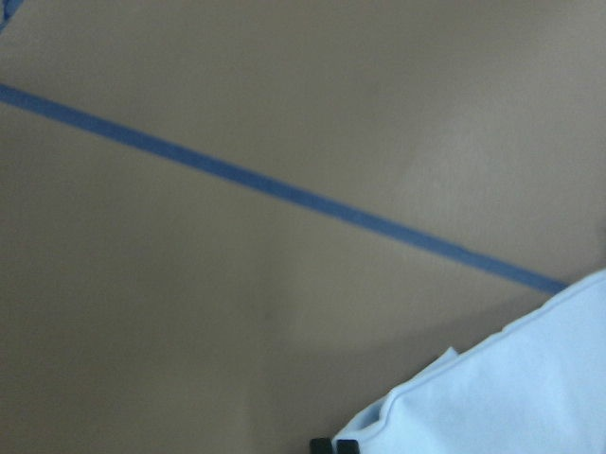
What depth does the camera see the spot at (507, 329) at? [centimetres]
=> 24.9 centimetres
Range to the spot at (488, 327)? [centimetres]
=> 24.8 centimetres
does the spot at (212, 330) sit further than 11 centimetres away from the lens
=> yes
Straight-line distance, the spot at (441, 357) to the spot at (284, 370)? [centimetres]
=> 8.6 centimetres
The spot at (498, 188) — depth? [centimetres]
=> 27.5 centimetres
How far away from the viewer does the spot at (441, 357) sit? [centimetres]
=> 23.9 centimetres
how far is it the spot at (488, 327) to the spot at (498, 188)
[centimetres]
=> 8.7 centimetres
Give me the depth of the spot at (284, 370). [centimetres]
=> 22.4 centimetres
